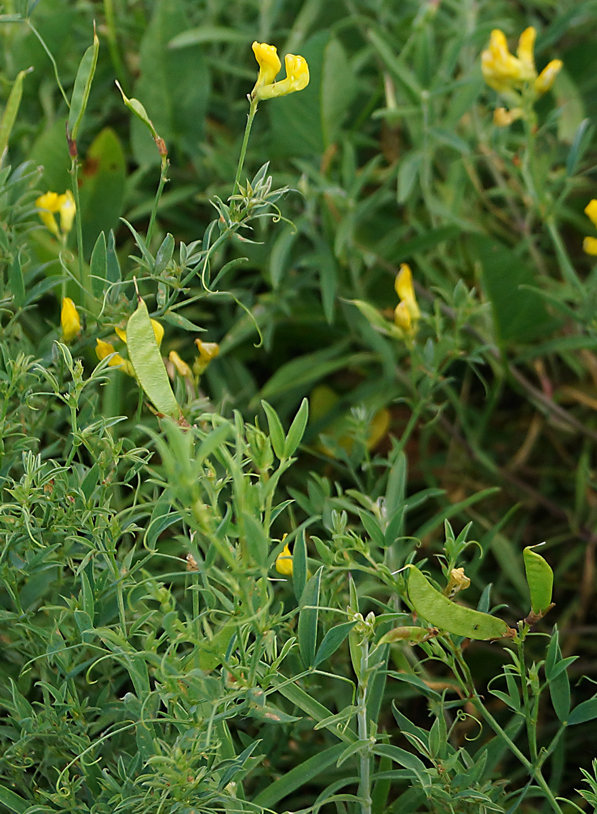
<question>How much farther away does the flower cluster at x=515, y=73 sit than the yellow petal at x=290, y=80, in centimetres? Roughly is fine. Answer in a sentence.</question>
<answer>Taking the yellow petal at x=290, y=80 as the reference, the flower cluster at x=515, y=73 is farther away by 9 centimeters.</answer>
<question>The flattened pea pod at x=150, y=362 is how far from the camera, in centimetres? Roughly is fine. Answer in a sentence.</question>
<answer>From the look of it, the flattened pea pod at x=150, y=362 is 28 centimeters from the camera.</answer>
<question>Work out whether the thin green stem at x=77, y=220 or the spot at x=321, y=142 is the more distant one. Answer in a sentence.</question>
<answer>In this photo, of the thin green stem at x=77, y=220 and the spot at x=321, y=142, the more distant one is the spot at x=321, y=142.</answer>
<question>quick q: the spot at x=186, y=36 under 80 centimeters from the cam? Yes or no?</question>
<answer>yes</answer>
